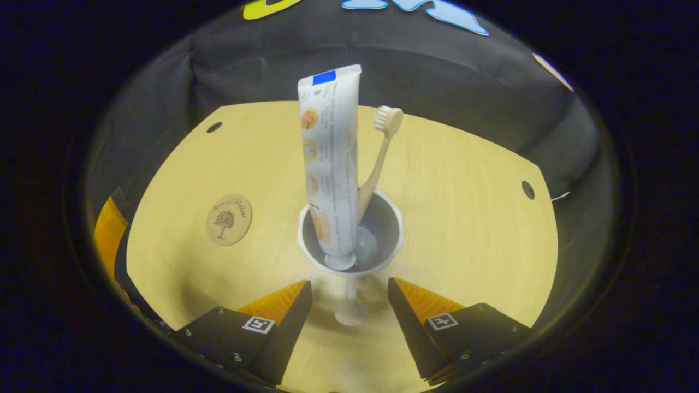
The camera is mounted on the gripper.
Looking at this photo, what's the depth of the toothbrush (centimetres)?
about 13.3 centimetres

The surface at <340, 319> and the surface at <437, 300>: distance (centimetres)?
about 6.7 centimetres

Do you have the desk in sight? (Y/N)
Y

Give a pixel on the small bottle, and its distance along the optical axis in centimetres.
I can't tell, because I don't see any small bottle.

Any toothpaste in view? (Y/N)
Y

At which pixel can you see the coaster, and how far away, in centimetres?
<229, 219>, 22.3 centimetres

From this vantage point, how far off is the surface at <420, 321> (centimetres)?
about 6.9 centimetres

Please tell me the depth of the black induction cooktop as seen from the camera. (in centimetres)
This photo doesn't show any black induction cooktop.

